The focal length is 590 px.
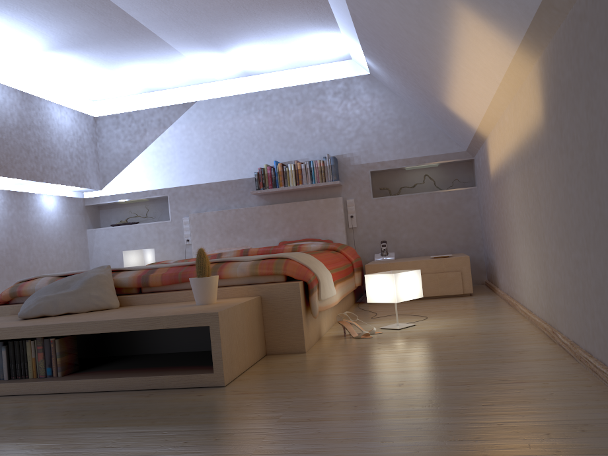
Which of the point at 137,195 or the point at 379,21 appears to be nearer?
the point at 379,21

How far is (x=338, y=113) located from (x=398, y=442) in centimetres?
478

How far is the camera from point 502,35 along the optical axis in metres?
2.58

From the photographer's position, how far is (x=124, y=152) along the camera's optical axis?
255 inches

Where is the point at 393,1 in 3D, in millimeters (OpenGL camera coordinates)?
(502, 1270, -3307)

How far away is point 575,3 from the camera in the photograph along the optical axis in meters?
1.91

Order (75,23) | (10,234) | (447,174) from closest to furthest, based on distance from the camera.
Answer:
(75,23), (10,234), (447,174)

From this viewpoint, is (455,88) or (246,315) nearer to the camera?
(246,315)

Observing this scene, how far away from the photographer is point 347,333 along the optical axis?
348 centimetres

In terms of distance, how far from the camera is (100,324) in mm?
2491

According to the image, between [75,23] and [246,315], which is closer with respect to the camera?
[246,315]

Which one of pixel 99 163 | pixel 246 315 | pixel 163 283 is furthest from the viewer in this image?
pixel 99 163

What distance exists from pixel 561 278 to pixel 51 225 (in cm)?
503

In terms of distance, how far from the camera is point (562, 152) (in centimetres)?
228

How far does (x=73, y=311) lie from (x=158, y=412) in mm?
1124

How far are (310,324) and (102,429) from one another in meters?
1.41

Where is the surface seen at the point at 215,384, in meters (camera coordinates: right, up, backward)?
(-0.36, -0.64, -2.38)

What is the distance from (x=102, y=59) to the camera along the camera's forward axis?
17.2 ft

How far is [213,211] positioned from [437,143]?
2.43 metres

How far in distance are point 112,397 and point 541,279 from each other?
2.09 metres

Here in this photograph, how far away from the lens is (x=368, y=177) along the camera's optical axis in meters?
5.94

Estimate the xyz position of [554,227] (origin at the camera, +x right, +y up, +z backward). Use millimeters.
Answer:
(1077, 1, -2548)

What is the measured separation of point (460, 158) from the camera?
576cm
